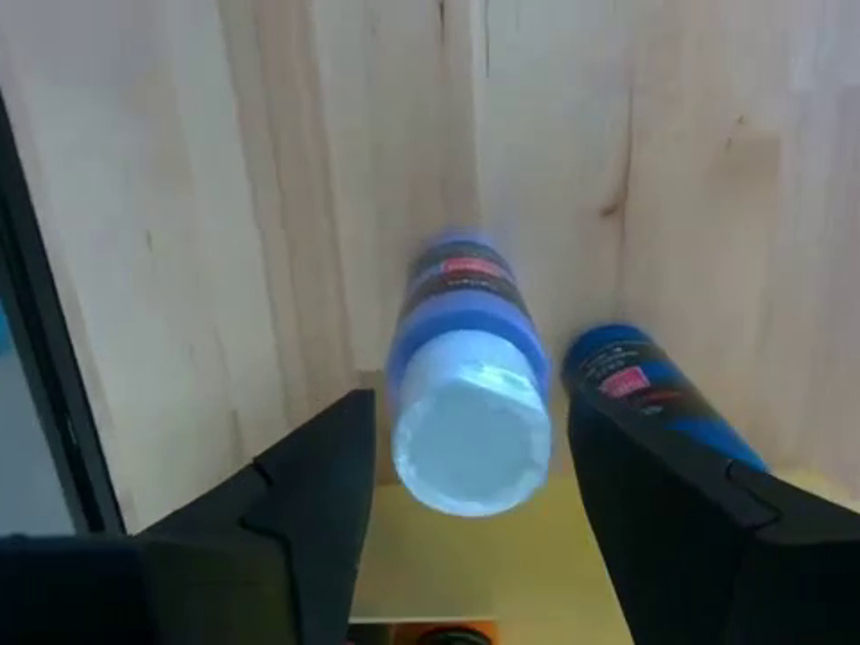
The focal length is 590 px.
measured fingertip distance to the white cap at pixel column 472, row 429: 16 mm
